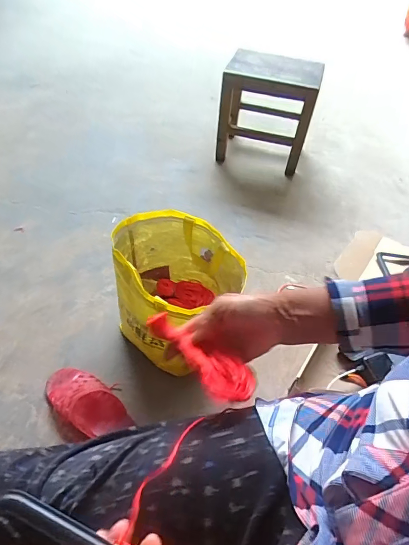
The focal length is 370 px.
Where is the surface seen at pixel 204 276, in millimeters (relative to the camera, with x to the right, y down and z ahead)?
(-1, 9, 871)

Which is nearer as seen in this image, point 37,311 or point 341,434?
point 341,434

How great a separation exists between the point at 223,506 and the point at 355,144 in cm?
118.4

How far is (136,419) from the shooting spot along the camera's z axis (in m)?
0.75

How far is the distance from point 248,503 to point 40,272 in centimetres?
80.0

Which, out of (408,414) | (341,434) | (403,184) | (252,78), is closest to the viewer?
(408,414)

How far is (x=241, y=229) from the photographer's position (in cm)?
107.7

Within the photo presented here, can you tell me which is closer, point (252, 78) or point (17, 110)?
point (252, 78)

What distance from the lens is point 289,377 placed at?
815 mm

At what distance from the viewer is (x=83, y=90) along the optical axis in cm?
133.9

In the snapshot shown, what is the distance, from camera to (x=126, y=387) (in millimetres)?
779

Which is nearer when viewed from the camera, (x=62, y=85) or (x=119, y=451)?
(x=119, y=451)

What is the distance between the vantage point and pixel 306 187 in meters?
1.11

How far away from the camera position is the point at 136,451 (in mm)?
445

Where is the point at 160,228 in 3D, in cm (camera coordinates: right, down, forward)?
(-9.4, -9.2, 77.8)

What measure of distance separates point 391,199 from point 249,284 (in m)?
0.54

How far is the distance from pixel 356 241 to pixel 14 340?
2.922 feet

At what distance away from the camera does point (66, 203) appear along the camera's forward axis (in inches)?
43.31

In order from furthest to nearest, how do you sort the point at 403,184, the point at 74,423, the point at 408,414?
the point at 403,184
the point at 74,423
the point at 408,414

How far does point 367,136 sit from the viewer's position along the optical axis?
1234 millimetres

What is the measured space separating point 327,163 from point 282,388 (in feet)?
2.54

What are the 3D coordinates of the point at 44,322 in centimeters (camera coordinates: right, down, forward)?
(-37.5, 11.6, 86.3)

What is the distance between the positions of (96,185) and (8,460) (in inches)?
33.92
